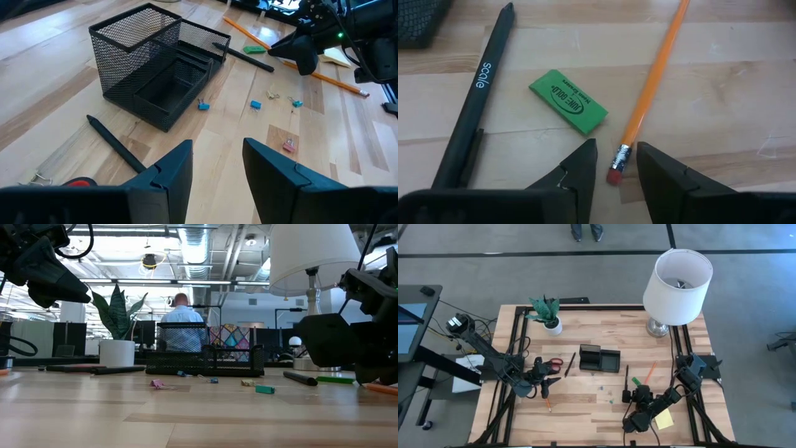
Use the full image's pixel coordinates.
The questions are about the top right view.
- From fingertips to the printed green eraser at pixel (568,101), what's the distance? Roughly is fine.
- 4 centimetres
